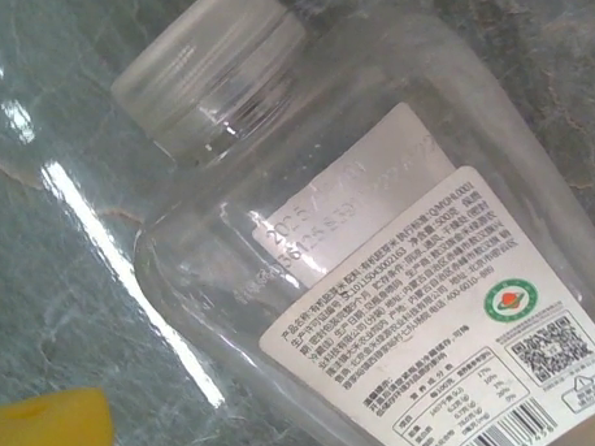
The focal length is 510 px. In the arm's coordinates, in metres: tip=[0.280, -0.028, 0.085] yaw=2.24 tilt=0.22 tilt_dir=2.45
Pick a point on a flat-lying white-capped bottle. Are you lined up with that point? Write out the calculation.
Flat-lying white-capped bottle: pixel (372, 289)
Where the gripper would land: (338, 331)
Error right in the image ~ 0.008 m
Error up in the image ~ 0.010 m
Image right, in the arm's axes = (cos(yaw), sin(yaw)) = (cos(2.24), sin(2.24)) = (-0.620, 0.784)
Image up, in the arm's axes = (-sin(yaw), cos(yaw)) = (-0.784, -0.620)
Move = error right * image right + error up * image up = 0.008 * (-0.620, 0.784) + 0.010 * (-0.784, -0.620) = (-0.013, 0.000) m
Goal = tip + move = (0.280, -0.028) + (-0.013, 0.000) = (0.267, -0.028) m
Length of the move = sqrt((-0.013)**2 + 0.000**2) = 0.013 m
Lined up (within 0.02 m)? 0.013 < 0.02, so yes
